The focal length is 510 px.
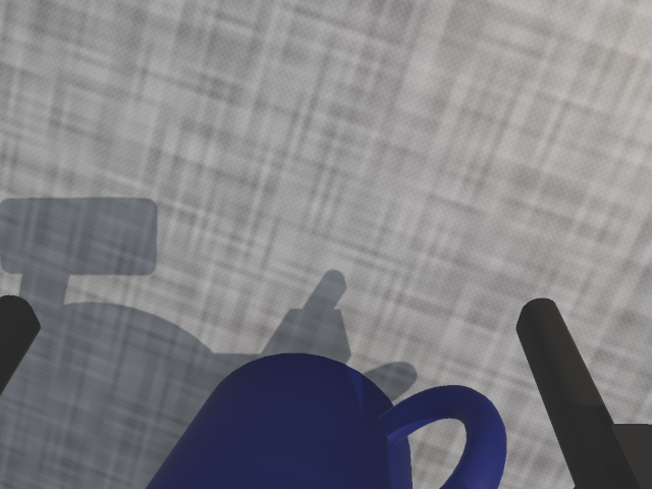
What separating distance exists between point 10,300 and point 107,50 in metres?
0.115

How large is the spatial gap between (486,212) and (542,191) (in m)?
0.019

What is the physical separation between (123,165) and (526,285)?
0.483 feet

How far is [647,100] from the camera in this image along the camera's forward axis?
15.7cm

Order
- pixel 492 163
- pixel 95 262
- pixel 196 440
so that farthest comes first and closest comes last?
pixel 95 262 → pixel 492 163 → pixel 196 440

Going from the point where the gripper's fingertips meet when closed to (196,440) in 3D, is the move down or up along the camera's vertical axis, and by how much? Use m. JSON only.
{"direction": "down", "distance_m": 0.043}

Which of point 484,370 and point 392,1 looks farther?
point 484,370

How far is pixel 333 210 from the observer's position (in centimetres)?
17.6

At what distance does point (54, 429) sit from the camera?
0.687 feet

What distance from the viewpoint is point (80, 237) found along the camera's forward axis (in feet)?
0.623

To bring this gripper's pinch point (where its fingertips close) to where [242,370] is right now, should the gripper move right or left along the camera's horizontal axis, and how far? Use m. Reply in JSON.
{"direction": "left", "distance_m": 0.021}

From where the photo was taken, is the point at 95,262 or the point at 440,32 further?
the point at 95,262

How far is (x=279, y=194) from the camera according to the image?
177 millimetres

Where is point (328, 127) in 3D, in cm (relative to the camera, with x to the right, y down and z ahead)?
(0.1, -3.9, 17.1)

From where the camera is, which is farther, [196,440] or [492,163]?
[492,163]

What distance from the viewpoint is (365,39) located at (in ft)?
0.536

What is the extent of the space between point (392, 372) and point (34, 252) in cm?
14.3

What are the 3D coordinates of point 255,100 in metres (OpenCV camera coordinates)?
(-0.024, -0.049, 0.172)

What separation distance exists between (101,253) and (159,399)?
62 millimetres

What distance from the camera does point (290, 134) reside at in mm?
173

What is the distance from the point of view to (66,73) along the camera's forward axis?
7.00 inches

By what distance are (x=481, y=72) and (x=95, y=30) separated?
0.130 metres

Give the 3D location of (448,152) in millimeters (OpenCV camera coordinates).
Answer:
(40, -30, 167)

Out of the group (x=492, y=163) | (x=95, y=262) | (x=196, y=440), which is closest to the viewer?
(x=196, y=440)

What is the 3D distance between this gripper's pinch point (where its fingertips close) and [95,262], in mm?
125

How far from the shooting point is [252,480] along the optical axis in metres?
0.119

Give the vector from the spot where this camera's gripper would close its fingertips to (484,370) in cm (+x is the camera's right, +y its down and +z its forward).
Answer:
(6.6, 3.2, 8.8)
